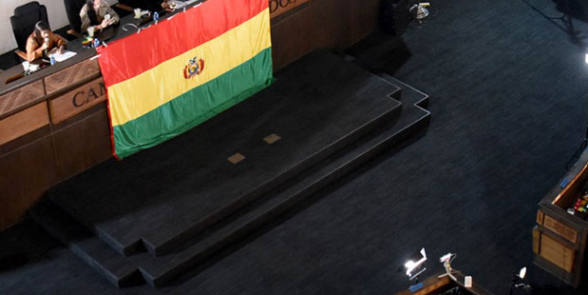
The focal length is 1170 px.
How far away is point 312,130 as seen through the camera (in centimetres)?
1314

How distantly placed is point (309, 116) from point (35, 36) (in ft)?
10.5

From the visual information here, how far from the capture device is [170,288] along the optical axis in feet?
37.8

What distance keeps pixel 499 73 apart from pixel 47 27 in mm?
5619

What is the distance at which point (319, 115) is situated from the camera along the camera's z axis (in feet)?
43.9

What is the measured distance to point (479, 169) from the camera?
42.5ft

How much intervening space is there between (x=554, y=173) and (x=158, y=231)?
4.38 m

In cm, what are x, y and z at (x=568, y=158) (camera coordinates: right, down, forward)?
(306, 12, 1306)

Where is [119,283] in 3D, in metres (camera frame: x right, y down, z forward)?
(-1.72, 1.33, 11.51)

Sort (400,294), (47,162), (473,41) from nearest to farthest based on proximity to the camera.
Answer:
(400,294) → (47,162) → (473,41)

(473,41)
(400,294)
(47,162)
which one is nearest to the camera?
(400,294)

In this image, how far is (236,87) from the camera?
535 inches

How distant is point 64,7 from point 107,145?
7.46 feet

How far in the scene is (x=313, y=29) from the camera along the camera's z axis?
14446 mm

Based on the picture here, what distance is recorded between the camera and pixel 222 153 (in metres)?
12.8

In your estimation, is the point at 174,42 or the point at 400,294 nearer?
the point at 400,294

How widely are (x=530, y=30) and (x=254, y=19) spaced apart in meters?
4.04

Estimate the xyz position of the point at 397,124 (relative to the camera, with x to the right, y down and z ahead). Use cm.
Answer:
(119, -27, 1346)

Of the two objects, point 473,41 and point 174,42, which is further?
point 473,41

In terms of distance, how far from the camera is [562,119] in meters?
13.7

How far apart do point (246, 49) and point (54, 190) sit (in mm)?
2762

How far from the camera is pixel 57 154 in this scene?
12.3 m

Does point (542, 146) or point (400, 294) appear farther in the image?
point (542, 146)
